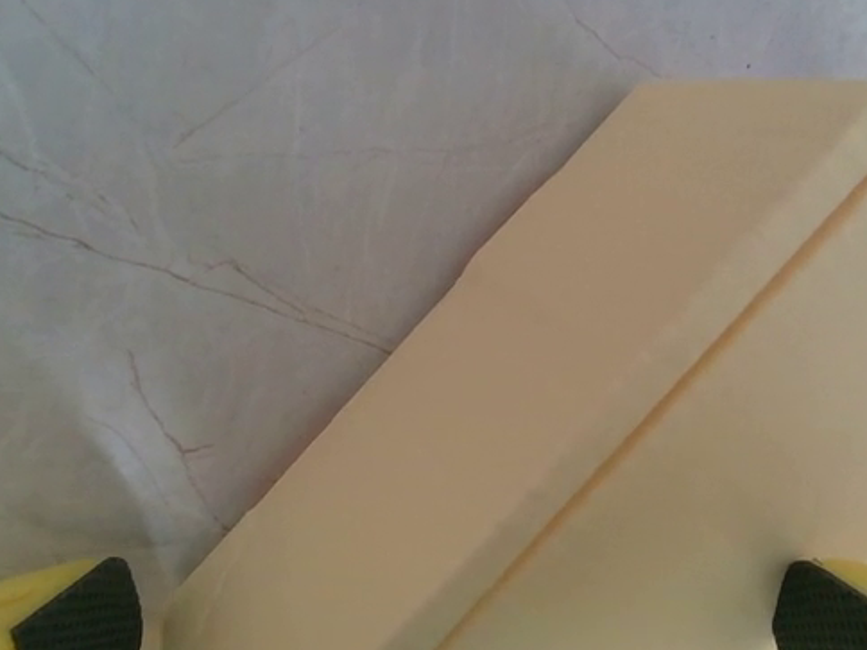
Prompt: Before approaching the block seen at [706, 371], how far must I move horizontally and vertically to be lined up?
Options: right 25 millimeters, then down 37 millimeters | left 25 millimeters, then down 37 millimeters | left 25 millimeters, then up 37 millimeters | right 25 millimeters, then up 37 millimeters
Response: right 25 millimeters, then up 37 millimeters

Prompt: the depth at the block seen at [706, 371]?
Options: 125 millimeters | 71 millimeters
Response: 71 millimeters

